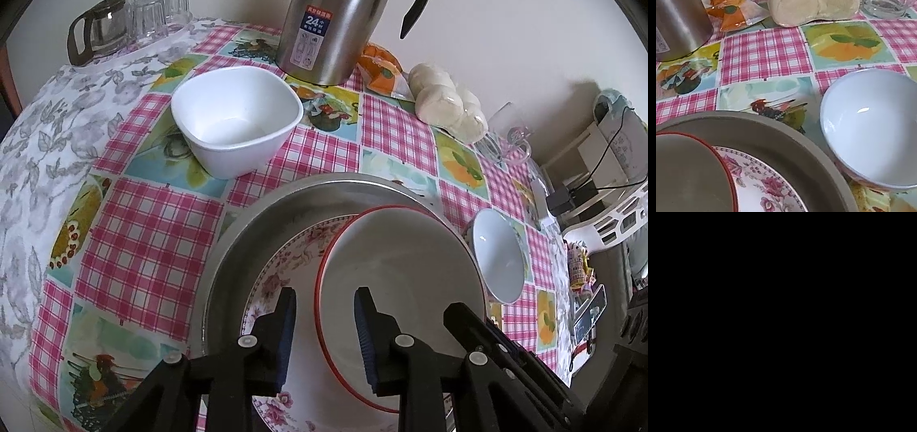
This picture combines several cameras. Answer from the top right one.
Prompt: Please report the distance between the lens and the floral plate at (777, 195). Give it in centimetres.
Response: 14.9cm from the camera.

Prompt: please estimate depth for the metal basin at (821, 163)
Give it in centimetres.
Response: Approximately 15.0cm.

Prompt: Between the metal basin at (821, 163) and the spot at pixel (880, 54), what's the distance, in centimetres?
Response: Estimated: 22.1cm.

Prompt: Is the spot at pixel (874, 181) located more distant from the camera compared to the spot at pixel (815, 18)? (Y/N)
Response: N.

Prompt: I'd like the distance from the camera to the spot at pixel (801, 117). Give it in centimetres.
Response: Estimated at 25.4cm.

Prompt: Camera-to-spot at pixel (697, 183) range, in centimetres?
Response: Estimated at 14.4cm.

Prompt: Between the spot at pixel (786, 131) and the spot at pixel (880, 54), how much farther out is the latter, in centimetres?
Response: Close to 13.9cm.

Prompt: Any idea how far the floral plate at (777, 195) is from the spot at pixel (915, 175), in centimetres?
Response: Approximately 11.4cm.

